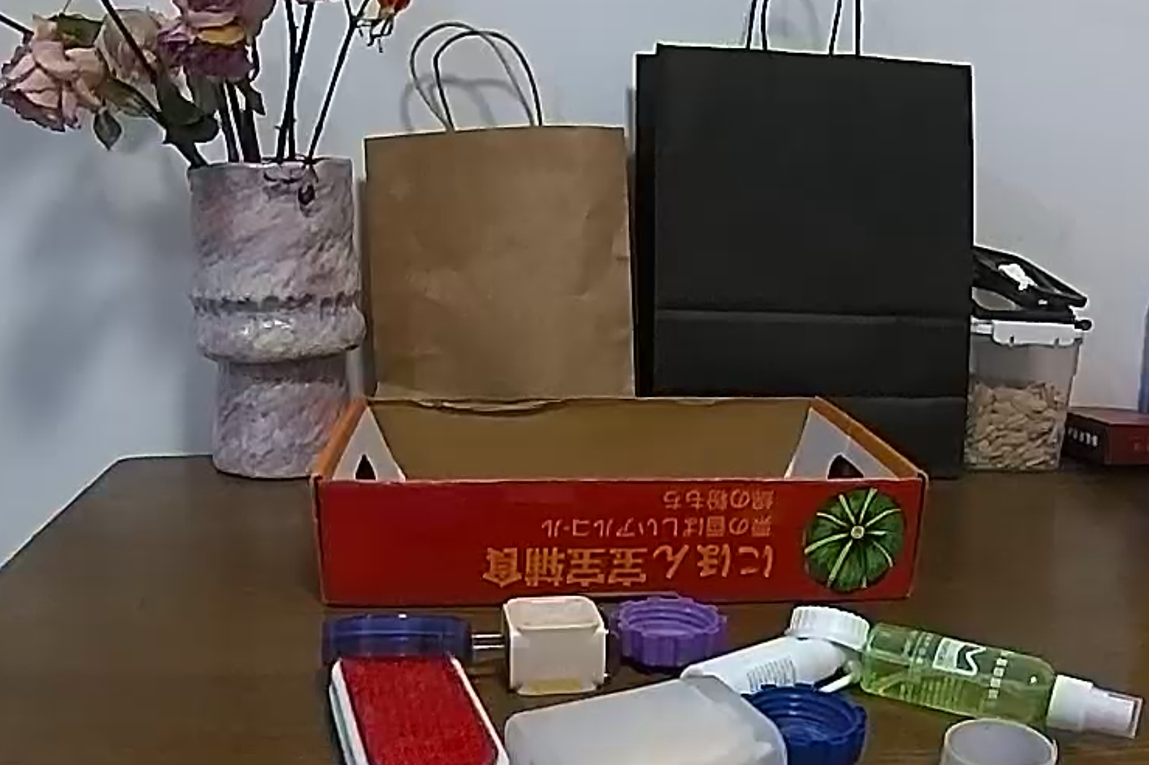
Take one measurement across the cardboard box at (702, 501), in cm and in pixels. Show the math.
Actual size ≈ 32.5 cm
Edges: (316, 503), (923, 501)
Size in the image = √((923 - 316)² + (503 - 501)²) = 607 px
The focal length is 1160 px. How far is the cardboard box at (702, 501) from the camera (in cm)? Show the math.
Depth = focal length · actual size / size in the image = 1160 · 32.5 / 607 = 62.1 cm
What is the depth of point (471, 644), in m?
0.514
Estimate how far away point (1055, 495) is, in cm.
79.9
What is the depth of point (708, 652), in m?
0.526
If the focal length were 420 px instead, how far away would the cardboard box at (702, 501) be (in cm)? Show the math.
Depth = focal length · actual size / size in the image = 420 · 32.5 / 607 = 22.5 cm
